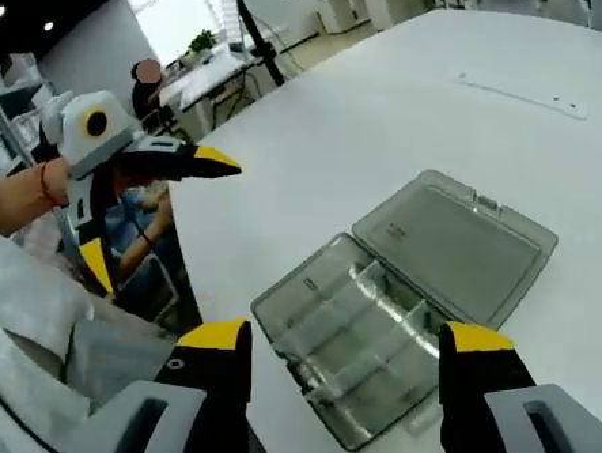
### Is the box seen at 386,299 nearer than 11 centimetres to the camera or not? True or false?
False

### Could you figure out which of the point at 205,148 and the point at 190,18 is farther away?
The point at 190,18

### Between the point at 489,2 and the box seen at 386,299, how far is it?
208.9 centimetres

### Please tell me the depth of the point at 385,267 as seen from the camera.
23.2 centimetres

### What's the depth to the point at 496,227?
21.9 centimetres

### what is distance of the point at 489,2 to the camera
113.8 centimetres

